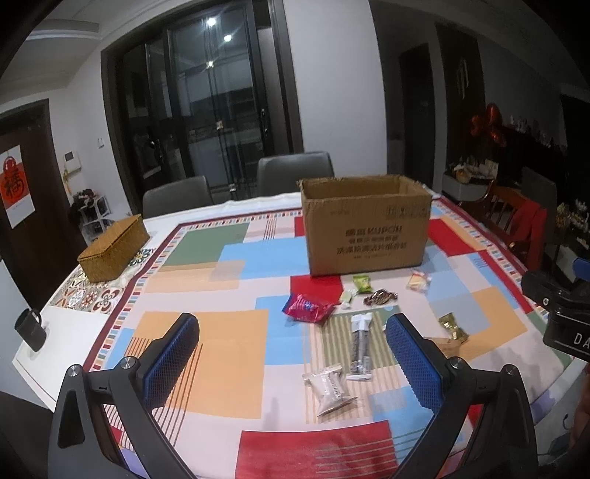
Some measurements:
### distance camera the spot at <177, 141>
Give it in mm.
From where the picture was taken, the spot at <177, 141> is about 1456 millimetres away.

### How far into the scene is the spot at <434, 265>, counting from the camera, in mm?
The spot at <434, 265> sits 405 millimetres from the camera.

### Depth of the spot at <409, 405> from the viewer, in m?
The spot at <409, 405> sits 0.201 metres from the camera.

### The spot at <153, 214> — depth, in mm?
From the lens, the spot at <153, 214> is about 921 millimetres away.

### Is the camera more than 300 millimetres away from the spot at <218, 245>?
yep

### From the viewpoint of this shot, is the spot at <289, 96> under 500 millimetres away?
nope

